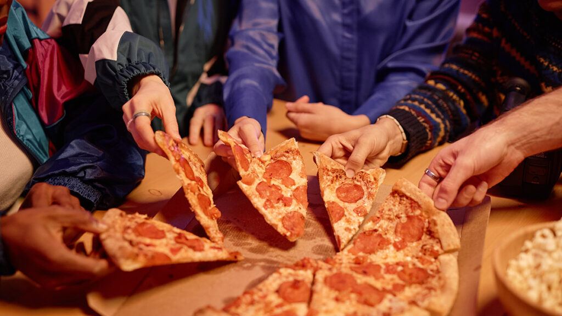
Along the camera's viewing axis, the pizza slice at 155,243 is 58.1 cm out.
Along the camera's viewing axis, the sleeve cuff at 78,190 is 68.3 cm out.
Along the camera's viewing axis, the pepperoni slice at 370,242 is 65.2 cm out.
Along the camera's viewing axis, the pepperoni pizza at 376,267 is 61.0 cm out.
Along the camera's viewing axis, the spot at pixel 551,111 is 67.2 cm out.
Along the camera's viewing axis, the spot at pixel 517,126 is 66.5 cm out.
